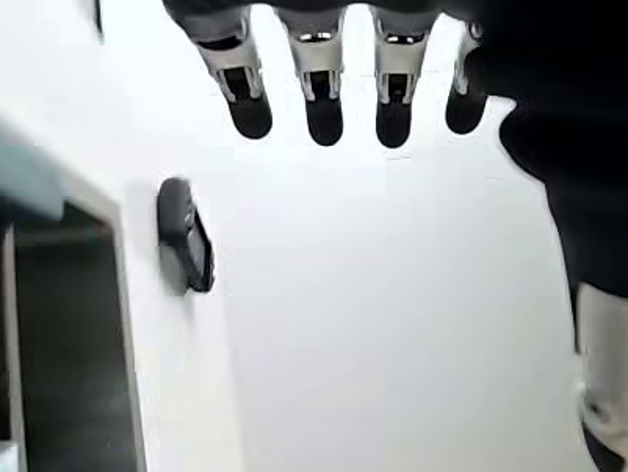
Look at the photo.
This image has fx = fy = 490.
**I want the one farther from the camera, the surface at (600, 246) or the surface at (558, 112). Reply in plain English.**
Depth comparison of the surface at (600, 246) and the surface at (558, 112): the farther is the surface at (600, 246).

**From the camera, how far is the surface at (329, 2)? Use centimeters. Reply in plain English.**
Seen from the camera, the surface at (329, 2) lies at a depth of 8.2 cm.

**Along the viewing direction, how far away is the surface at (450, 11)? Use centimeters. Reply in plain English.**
The depth of the surface at (450, 11) is 7.4 cm.

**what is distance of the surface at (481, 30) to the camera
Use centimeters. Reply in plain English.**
The surface at (481, 30) sits 7.2 cm from the camera.

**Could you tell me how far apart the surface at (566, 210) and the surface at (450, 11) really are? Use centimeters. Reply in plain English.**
In the real scene, the surface at (566, 210) and the surface at (450, 11) are separated by 4.6 cm, point to point.

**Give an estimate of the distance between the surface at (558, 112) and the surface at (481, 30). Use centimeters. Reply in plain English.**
Going straight from the surface at (558, 112) to the surface at (481, 30) covers 1.7 cm.

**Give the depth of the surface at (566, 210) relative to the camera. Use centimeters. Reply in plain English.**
The surface at (566, 210) lies at roughly 9.3 cm from the camera.

